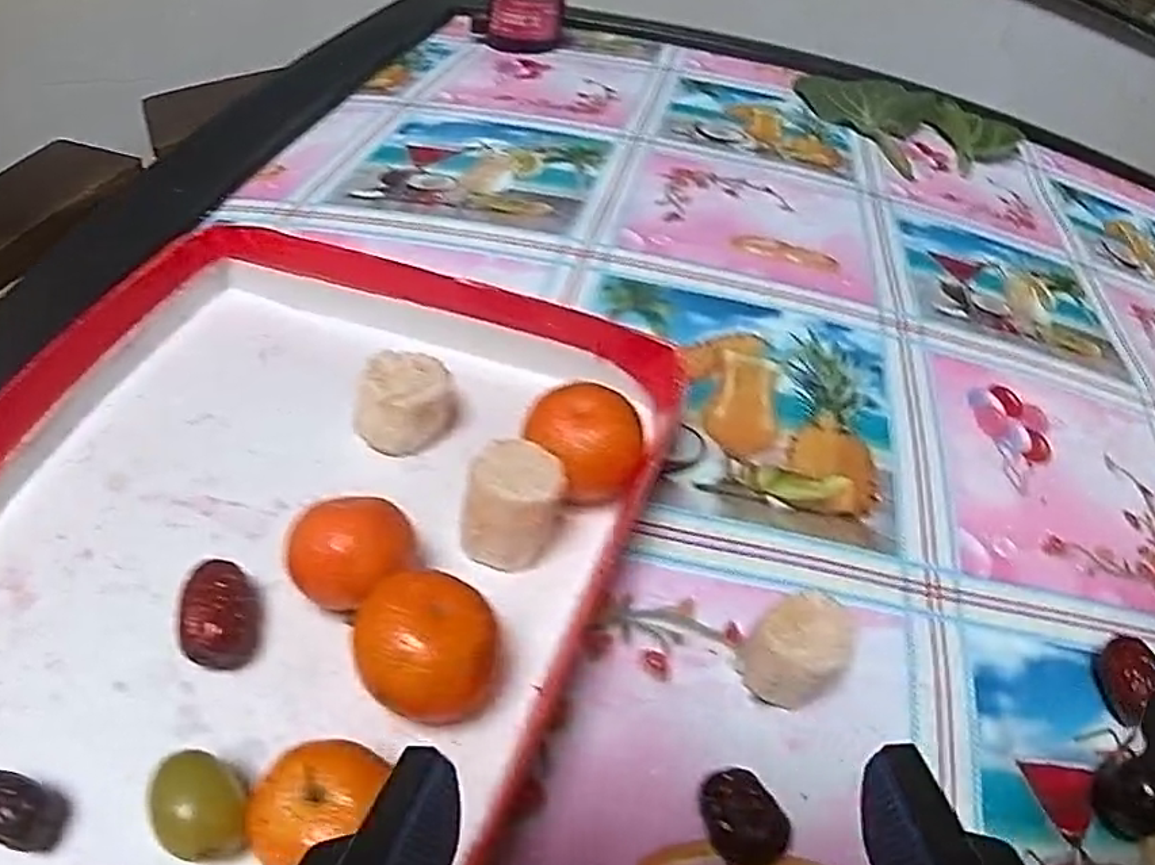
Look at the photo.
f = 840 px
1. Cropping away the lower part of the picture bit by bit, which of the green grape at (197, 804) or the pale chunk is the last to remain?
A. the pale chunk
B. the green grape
A
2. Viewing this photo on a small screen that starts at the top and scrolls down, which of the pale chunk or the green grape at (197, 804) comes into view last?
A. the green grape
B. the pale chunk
A
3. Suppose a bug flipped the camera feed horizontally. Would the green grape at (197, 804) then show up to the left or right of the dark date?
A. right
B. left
A
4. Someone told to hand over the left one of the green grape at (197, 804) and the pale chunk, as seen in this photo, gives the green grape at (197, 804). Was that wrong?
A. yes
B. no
B
